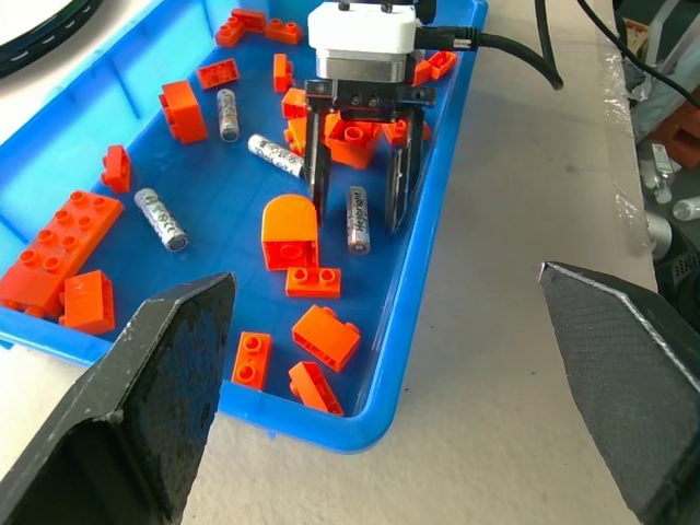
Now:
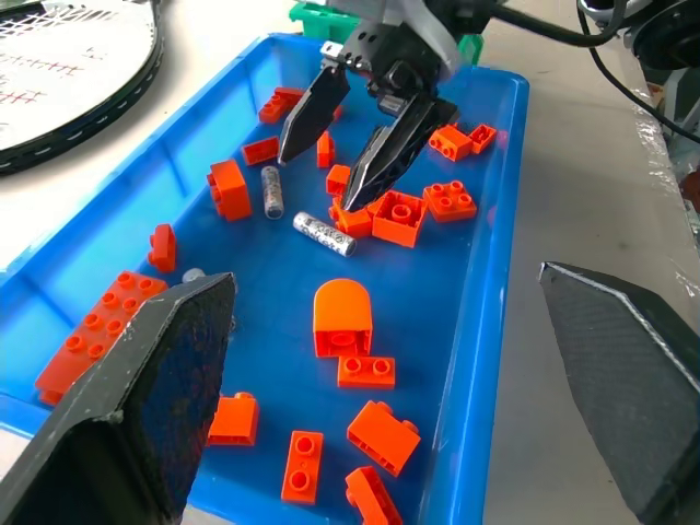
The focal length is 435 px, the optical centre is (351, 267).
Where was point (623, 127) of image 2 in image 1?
[587, 57]
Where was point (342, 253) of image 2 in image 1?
[296, 174]
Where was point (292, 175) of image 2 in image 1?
[248, 98]
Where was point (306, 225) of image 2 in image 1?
[261, 147]
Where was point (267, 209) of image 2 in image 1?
[222, 131]
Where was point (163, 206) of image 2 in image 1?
[115, 126]
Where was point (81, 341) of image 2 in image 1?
[35, 255]
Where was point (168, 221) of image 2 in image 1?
[121, 142]
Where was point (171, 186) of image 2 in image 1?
[121, 104]
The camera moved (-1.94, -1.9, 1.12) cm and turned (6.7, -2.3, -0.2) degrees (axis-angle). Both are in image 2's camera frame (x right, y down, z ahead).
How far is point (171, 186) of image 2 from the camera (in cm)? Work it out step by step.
In image 1: (121, 104)
Lens distortion: small
Without the rotation = (121, 104) rotated by (-6.7, 2.3, 0.2) degrees = (151, 162)
Disparity in y = 162 − 186 = -24 px
Pixels from centre = 162 − 267 = -105 px
Depth = (focal length × move down − pixels from centre × move ahead) / disparity = (435 × (-1.9) − (-105) × 1.12) / (-24) = (-826.5 − (-117.6)) / (-24) = -708.9 / (-24) = 29.5 cm
